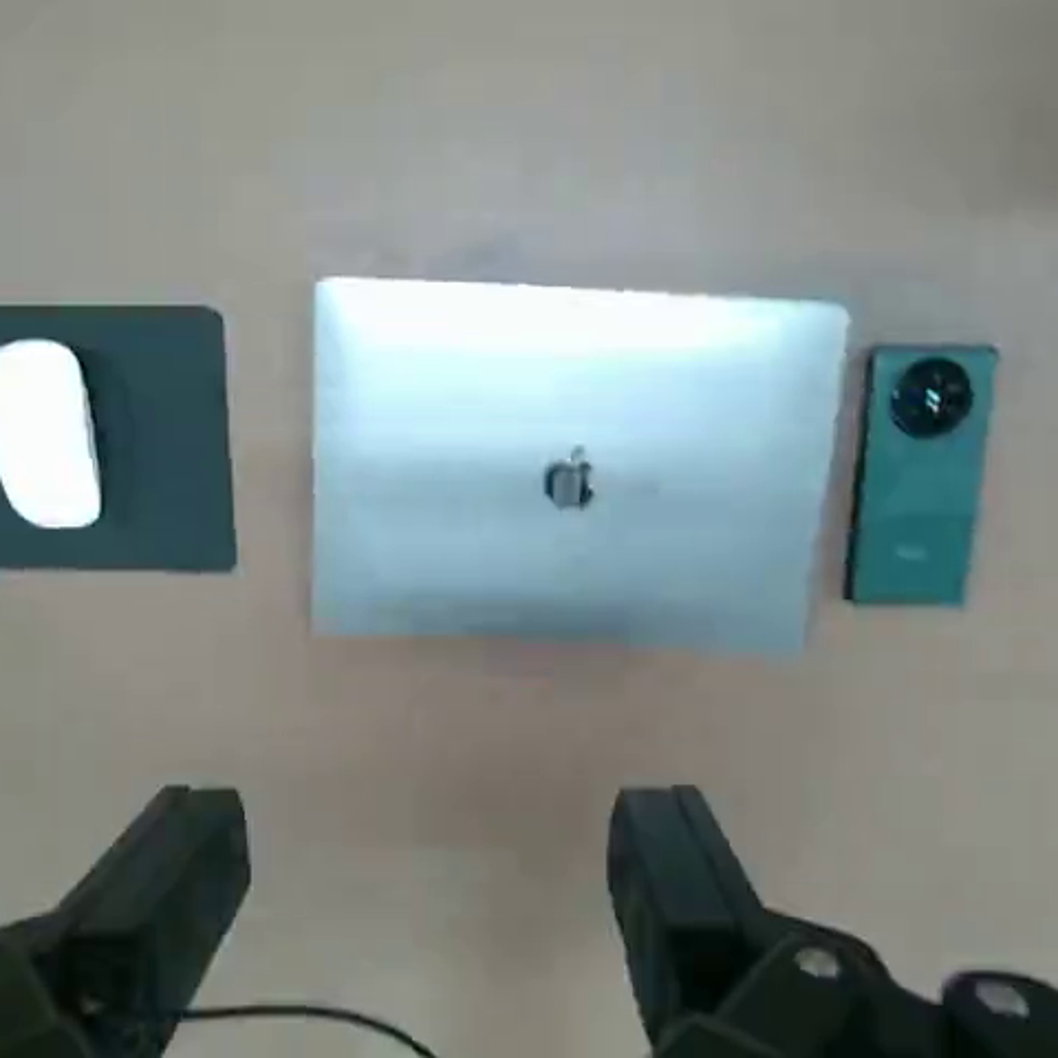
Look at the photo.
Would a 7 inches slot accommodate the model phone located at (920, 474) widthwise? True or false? True
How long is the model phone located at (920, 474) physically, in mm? 155
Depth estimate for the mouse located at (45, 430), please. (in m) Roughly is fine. 0.51
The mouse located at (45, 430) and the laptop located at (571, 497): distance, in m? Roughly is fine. 0.32
